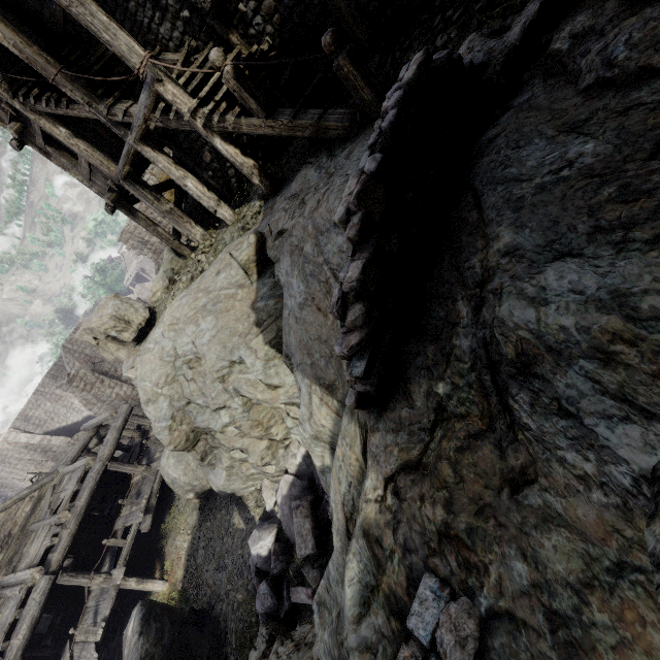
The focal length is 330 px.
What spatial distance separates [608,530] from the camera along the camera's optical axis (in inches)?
46.3

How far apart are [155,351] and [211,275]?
12.6ft

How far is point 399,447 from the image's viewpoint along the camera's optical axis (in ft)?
6.41

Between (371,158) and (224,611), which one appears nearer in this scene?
(371,158)

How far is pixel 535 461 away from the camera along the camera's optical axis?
144cm

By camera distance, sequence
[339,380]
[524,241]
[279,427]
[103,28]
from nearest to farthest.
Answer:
[524,241], [339,380], [103,28], [279,427]

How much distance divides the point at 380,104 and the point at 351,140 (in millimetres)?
721

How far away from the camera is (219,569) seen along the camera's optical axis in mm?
11516

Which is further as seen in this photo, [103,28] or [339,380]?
[103,28]

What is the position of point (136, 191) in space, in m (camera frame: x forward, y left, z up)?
(10.13, 5.94, 4.26)

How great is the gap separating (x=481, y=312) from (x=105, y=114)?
954 cm

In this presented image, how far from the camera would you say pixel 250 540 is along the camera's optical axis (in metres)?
9.06

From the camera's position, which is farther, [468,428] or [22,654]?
[22,654]

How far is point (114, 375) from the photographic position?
72.7 feet

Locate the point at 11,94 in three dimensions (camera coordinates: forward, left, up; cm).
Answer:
(827, 798, 591)

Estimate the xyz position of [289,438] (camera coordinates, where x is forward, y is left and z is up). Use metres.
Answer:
(9.28, 1.15, -3.06)

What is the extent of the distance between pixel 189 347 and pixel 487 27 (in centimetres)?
871

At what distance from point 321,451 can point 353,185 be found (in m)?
3.86

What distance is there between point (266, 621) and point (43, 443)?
97.6 feet

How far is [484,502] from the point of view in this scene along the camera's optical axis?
1.49 meters

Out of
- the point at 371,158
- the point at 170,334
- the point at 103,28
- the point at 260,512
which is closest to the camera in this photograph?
the point at 371,158

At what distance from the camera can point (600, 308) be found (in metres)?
1.52

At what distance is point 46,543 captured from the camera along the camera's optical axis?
40.8 feet
